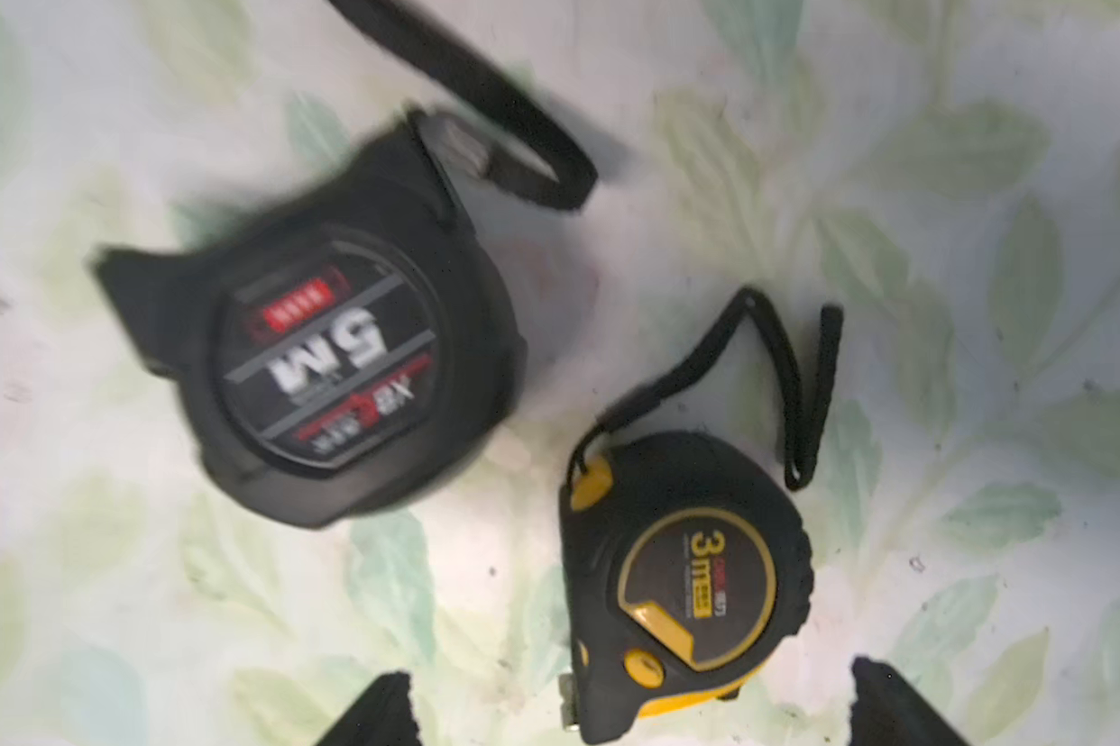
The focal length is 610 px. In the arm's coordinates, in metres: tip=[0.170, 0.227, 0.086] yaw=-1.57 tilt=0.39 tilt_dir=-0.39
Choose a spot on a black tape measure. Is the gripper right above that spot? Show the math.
Black tape measure: pixel (684, 542)
Where the gripper would land: (591, 560)
Offset right in the picture ≈ 0.021 m
Offset up in the picture ≈ 0.003 m
Picture right, in the arm's axes = (cos(yaw), sin(yaw)) = (cos(-1.57), sin(-1.57)) = (0.001, -1.000)
Picture up, in the arm's axes = (-sin(yaw), cos(yaw)) = (1.000, 0.001)
Move = offset right × picture right + offset up × picture up = 0.021 × (0.001, -1.000) + 0.003 × (1.000, 0.001) = (0.003, -0.021) m
New position = tip + move = (0.170, 0.227) + (0.003, -0.021) = (0.173, 0.206) m
Distance to move = √(0.003² + (-0.021)²) = 0.021 m
Lined up (within 0.02 m)? 0.021 ≥ 0.02, so no
